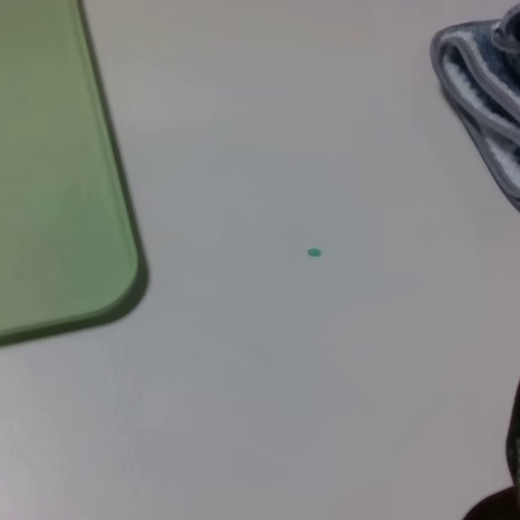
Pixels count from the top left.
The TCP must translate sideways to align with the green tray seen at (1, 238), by 5.2 inches left.
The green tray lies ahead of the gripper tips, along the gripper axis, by 10.4 inches.
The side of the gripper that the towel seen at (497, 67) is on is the right.
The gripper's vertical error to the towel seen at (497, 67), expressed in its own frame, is 0.9 inches up.
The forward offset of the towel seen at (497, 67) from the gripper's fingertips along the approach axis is 13.7 inches.
